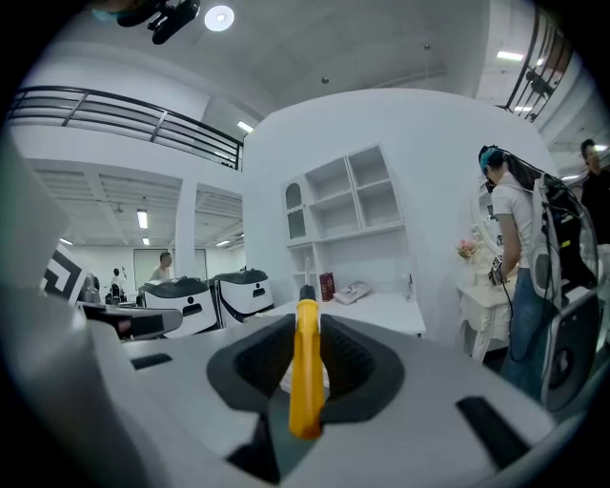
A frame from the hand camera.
| closer: the point at (319,236) or the yellow-handled screwdriver at (307,366) | The yellow-handled screwdriver at (307,366) |
| the point at (294,296) depth estimate | 1.32 m |
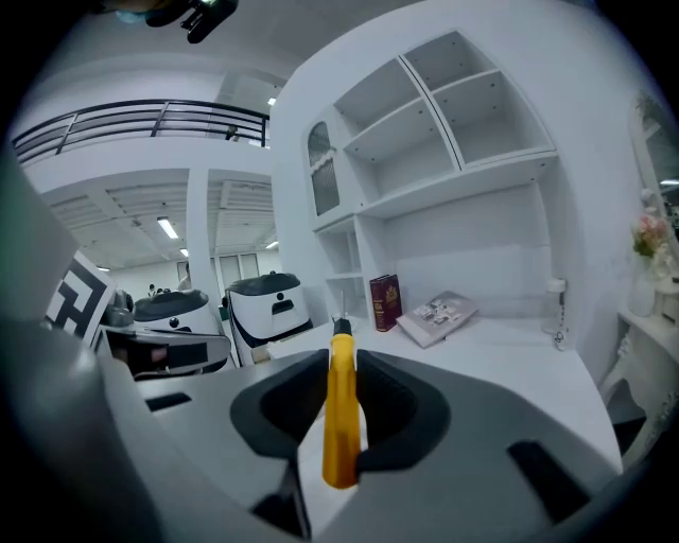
| closer: the point at (397,303) or the point at (210,343) | The point at (210,343) |
| the point at (213,255) depth estimate | 4.24 m |
